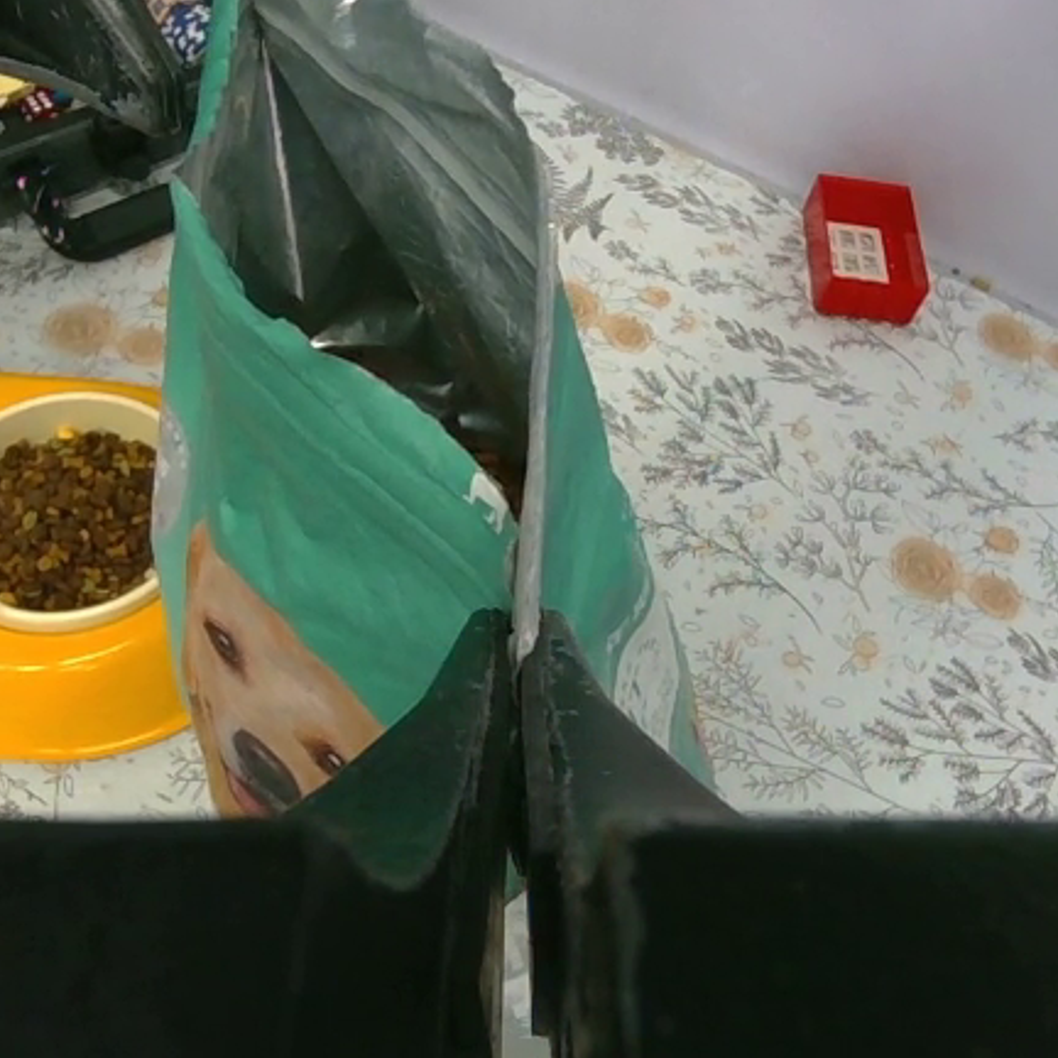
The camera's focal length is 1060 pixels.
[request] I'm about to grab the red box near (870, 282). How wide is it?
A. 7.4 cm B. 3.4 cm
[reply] A. 7.4 cm
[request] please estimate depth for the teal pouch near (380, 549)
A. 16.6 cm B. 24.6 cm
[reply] A. 16.6 cm
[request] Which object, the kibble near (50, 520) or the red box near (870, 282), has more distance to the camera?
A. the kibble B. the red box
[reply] B. the red box
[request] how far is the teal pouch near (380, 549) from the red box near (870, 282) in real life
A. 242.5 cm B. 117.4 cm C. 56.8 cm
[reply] C. 56.8 cm
